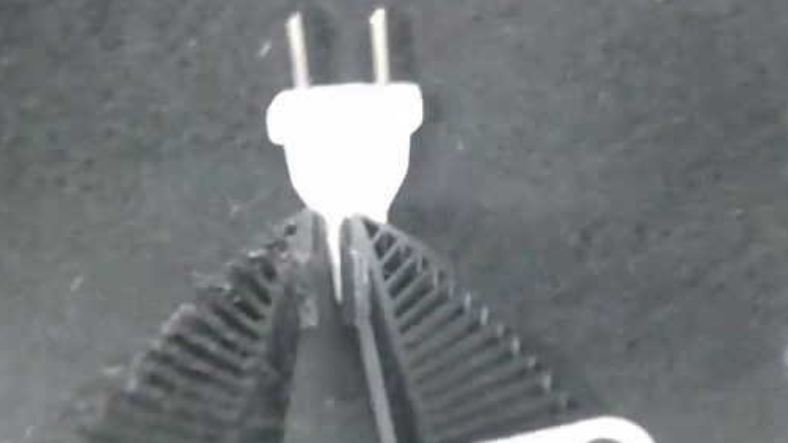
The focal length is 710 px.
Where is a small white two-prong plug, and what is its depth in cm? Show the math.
Position in the image: (347, 137)
Edge pixels: (288, 169), (421, 113)
Size in pixels = sqrt((421 - 288)^2 + (169 - 113)^2) = 144 px
True size: about 2.4 cm
Depth = focal length * true size / size in pixels = 710 * 2.4 / 144 = 11.8 cm
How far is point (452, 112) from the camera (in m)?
0.126
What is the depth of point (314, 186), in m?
0.119
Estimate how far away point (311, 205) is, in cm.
12.2
